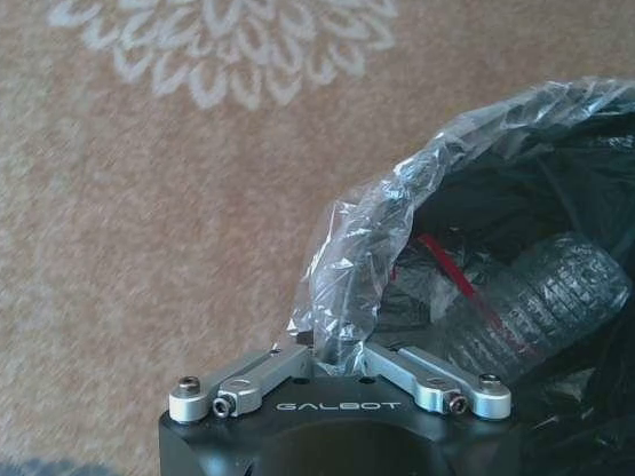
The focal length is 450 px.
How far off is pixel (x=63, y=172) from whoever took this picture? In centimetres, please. approx. 42.3 centimetres
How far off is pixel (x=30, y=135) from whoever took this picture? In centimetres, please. approx. 42.4 centimetres
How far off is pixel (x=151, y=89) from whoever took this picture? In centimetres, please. approx. 46.2 centimetres
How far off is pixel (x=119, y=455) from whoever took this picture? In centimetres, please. approx. 37.9 centimetres
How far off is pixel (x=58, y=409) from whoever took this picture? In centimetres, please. approx. 37.8 centimetres
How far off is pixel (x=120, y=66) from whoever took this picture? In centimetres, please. approx. 46.0 centimetres
